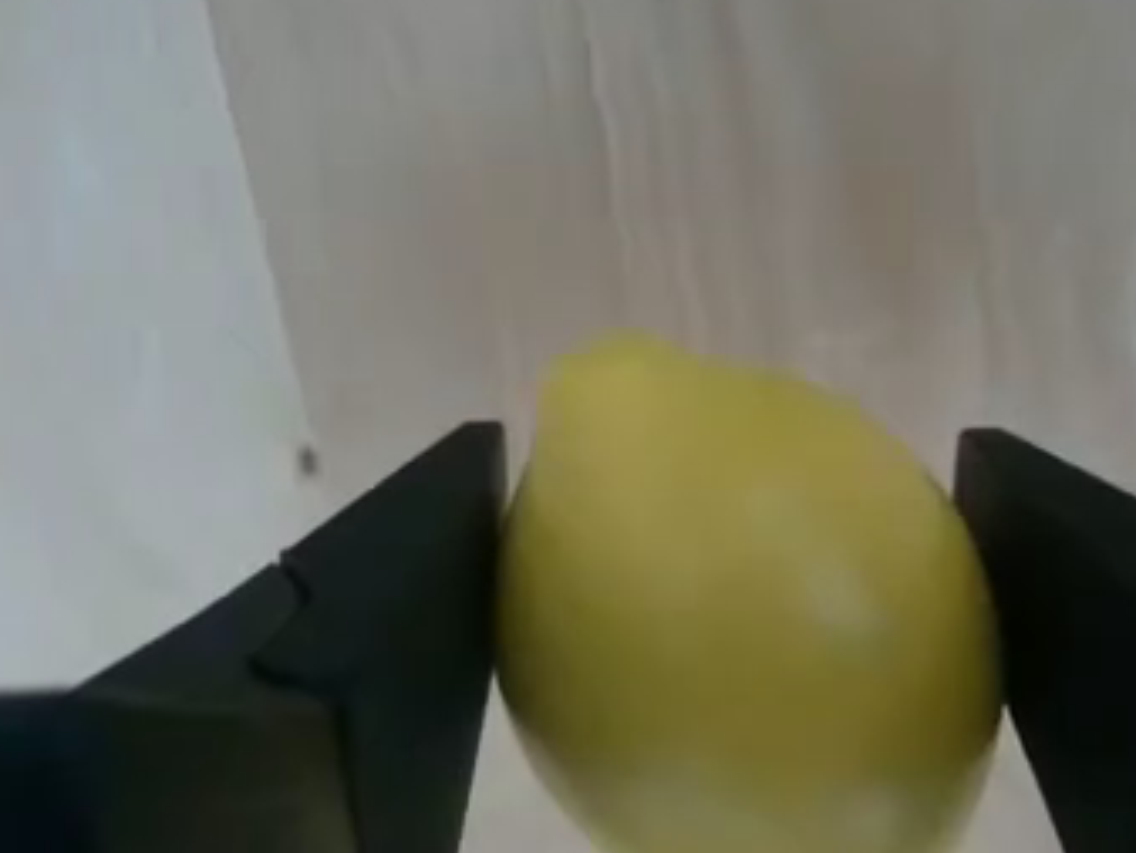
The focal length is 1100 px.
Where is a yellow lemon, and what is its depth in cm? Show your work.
Location: (746, 628)
Endpoints: (500, 613), (992, 613)
Size in the image = 992 - 500 = 492 px
True size ≈ 4.1 cm
Depth = focal length * true size / size in the image = 1100 * 4.1 / 492 = 9.2 cm
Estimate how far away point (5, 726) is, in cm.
3.5
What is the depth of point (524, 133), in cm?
14.0
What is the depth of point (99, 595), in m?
0.16
